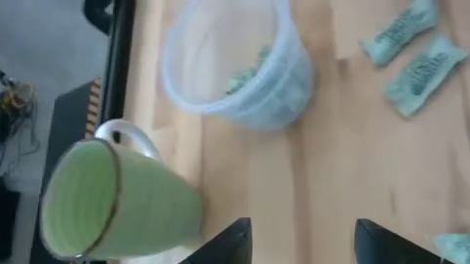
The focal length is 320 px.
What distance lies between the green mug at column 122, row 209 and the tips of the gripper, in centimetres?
14.5 centimetres.
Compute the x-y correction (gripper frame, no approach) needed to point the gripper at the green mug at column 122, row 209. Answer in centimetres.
Left: 11.0 centimetres, down: 3.4 centimetres.
